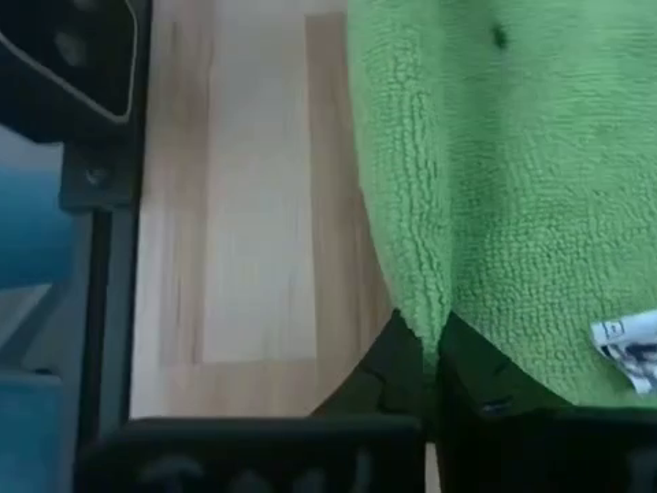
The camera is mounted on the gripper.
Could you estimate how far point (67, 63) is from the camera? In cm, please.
Approximately 11.6 cm.
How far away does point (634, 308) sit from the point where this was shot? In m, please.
That's 0.103 m.
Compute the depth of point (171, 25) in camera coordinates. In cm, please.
Looks like 15.6 cm.
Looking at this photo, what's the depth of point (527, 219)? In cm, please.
Around 11.3 cm.
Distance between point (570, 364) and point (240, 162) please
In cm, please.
I'd say 10.9 cm.
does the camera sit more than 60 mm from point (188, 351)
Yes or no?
yes
